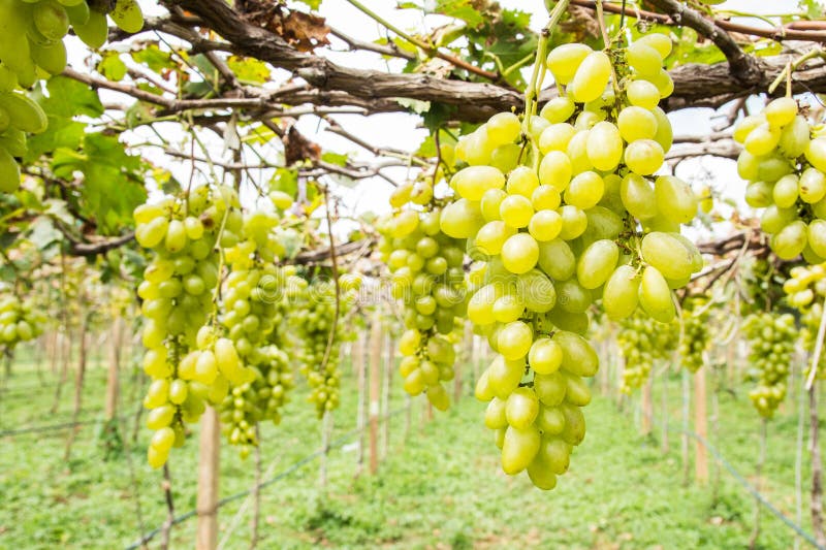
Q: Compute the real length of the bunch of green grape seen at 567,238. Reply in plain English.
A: End to end, the bunch of green grape seen at 567,238 spans about 26.0 centimetres.
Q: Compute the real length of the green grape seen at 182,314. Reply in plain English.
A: End to end, the green grape seen at 182,314 spans about 26.0 centimetres.
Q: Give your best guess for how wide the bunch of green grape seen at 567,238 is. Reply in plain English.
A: The real width of the bunch of green grape seen at 567,238 is roughly 15.7 centimetres.
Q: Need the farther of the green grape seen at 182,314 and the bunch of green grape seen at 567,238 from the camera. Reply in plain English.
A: Given the green grape seen at 182,314 and the bunch of green grape seen at 567,238, the farther one from the lens is the green grape.
